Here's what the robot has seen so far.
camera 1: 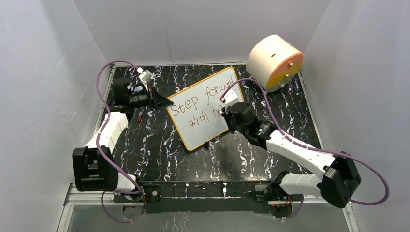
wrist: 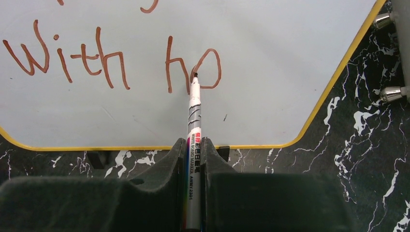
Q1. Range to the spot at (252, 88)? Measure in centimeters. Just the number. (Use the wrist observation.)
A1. 20.7

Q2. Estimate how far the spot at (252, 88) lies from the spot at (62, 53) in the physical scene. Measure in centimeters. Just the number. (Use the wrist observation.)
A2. 16.8

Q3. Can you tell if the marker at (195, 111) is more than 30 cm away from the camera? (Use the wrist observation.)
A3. No

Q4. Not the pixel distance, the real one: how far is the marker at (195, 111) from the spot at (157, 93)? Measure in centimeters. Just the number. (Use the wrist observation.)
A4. 6.1

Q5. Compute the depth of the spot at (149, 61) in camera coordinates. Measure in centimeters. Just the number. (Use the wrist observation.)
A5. 17.8

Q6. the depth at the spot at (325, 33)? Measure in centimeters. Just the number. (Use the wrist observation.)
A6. 17.1

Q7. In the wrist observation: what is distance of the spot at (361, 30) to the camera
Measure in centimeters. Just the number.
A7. 16.9

